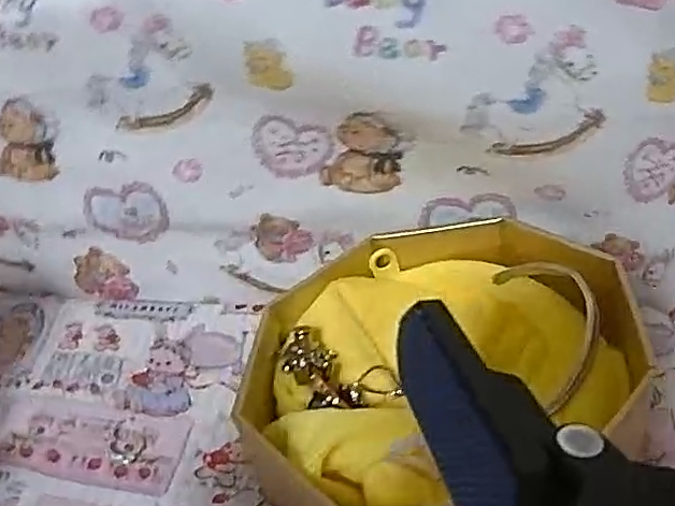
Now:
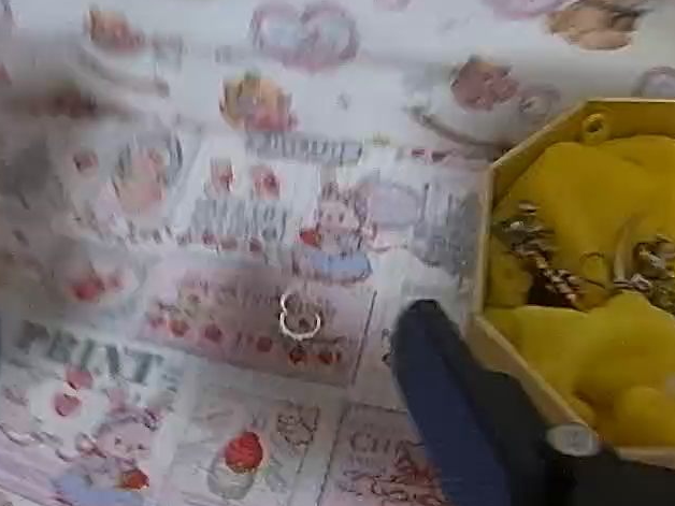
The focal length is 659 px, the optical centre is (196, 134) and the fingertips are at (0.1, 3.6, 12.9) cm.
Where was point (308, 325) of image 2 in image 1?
[133, 448]
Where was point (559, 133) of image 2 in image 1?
[342, 270]
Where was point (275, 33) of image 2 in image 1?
[103, 211]
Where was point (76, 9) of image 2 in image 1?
out of view
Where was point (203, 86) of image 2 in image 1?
[59, 261]
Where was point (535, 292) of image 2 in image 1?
[315, 403]
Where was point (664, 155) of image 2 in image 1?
[451, 275]
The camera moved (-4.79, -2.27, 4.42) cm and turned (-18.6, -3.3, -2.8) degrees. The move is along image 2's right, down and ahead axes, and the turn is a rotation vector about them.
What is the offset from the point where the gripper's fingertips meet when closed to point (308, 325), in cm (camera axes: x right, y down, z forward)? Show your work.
Match in image 1: (133, 448)
Lens distortion: too large to triangulate
Estimated depth ≈ 19.6 cm
Right of the camera ≈ 3.5 cm
Down from the camera ≈ 5.9 cm
From the fingertips = (right, down, depth) - fingertips = (3.5, 5.9, 19.6) - (0.1, 3.6, 12.9) = (3.4, 2.3, 6.7) cm
If I closed now, would that point be between the fingertips? no
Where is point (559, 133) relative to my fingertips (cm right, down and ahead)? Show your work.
Match in image 1: (342, 270)
Lens distortion: too large to triangulate
Estimated depth ≈ 18.0 cm
Right of the camera ≈ 11.1 cm
Down from the camera ≈ 0.0 cm
From the fingertips = (right, down, depth) - fingertips = (11.1, 0.0, 18.0) - (0.1, 3.6, 12.9) = (11.0, -3.6, 5.1) cm
If I closed now, would that point be between the fingertips? no
